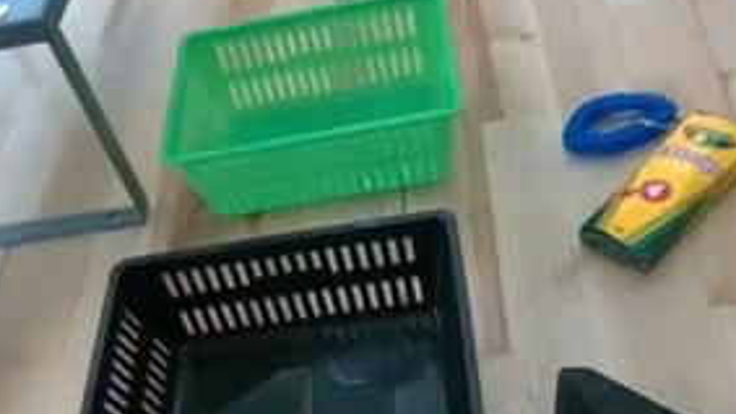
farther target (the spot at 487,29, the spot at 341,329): The spot at 487,29.
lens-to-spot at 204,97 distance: 49 centimetres.
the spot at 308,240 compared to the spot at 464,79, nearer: The spot at 308,240.
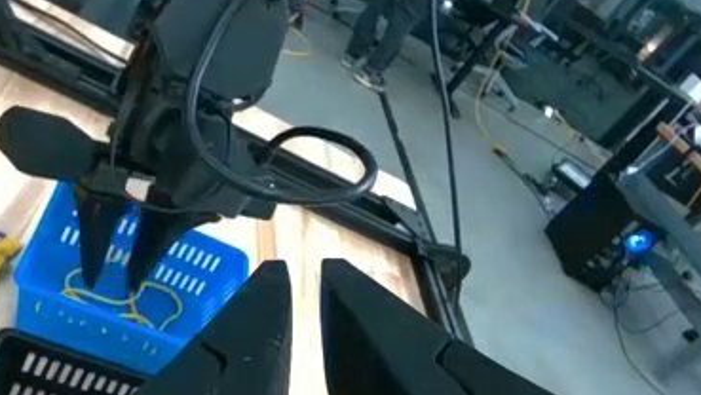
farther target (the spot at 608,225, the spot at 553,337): The spot at 608,225.
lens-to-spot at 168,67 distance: 28 centimetres.
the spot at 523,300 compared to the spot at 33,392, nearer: The spot at 33,392.
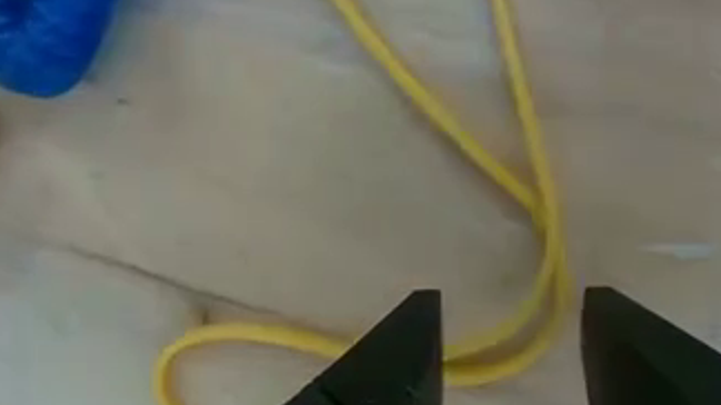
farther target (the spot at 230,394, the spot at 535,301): The spot at 230,394.
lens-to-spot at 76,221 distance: 14 centimetres.
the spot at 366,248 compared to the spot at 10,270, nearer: The spot at 366,248.
